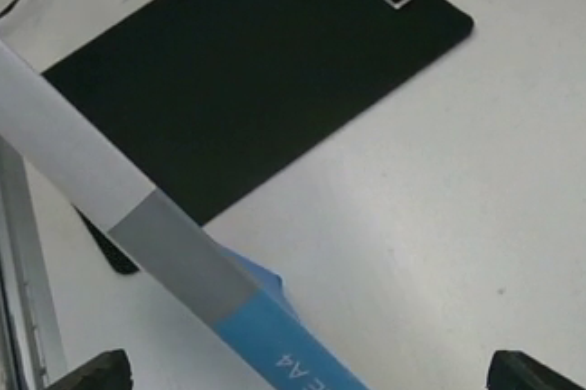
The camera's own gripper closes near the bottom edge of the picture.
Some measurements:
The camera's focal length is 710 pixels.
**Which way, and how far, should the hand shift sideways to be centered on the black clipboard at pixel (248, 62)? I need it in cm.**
4.6 cm to the left

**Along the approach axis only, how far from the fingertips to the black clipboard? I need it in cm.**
38.9 cm

